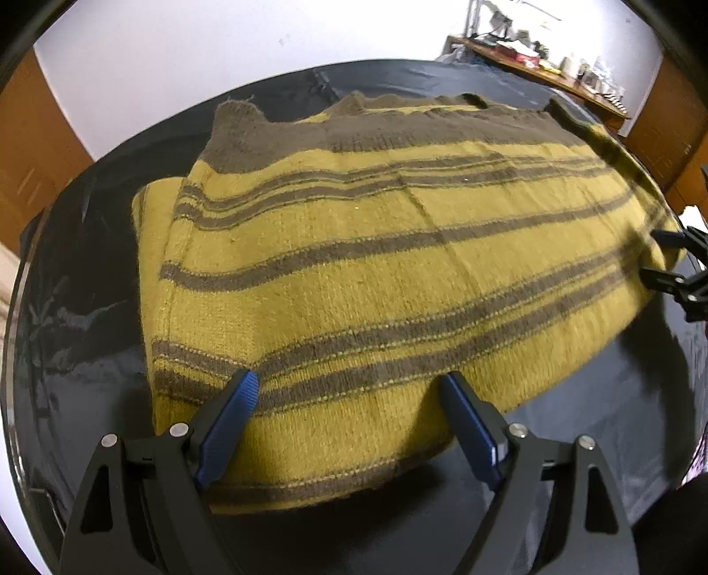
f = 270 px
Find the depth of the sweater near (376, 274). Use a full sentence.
Along the camera's viewing axis, the sweater near (376, 274) is 118 mm out.

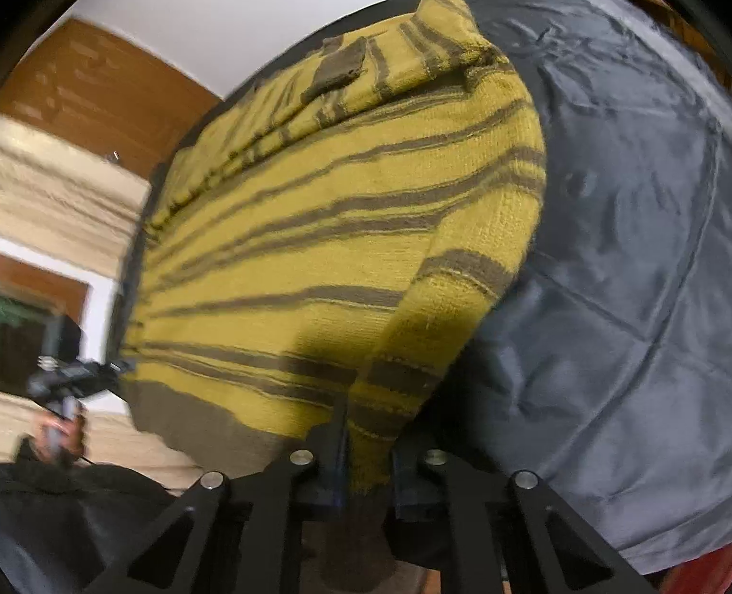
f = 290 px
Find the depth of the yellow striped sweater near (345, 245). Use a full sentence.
Along the camera's viewing axis, the yellow striped sweater near (345, 245) is 176 mm out.

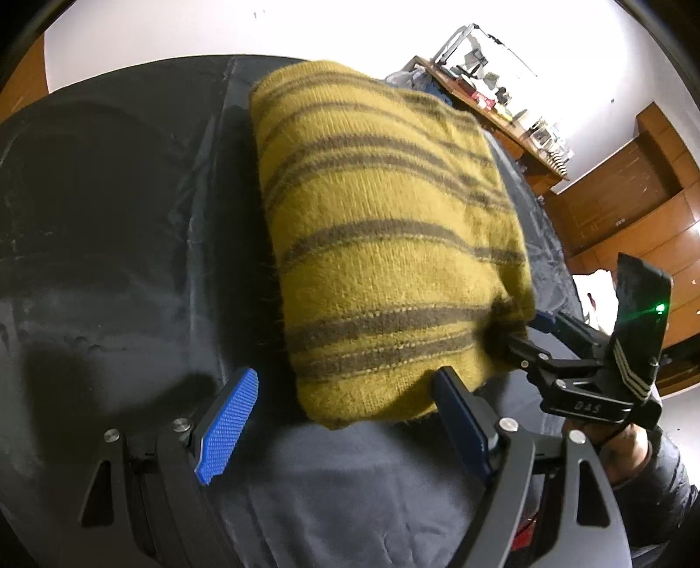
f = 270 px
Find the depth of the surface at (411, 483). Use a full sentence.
Along the camera's viewing axis, the surface at (411, 483) is 154 mm out.

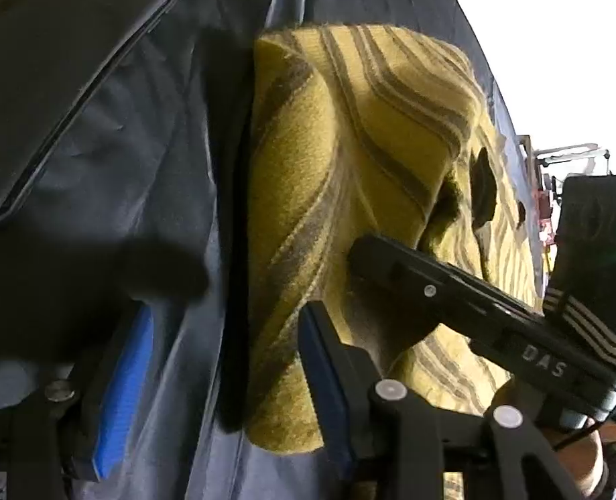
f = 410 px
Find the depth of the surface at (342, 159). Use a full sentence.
Along the camera's viewing axis, the surface at (342, 159) is 178 mm out.

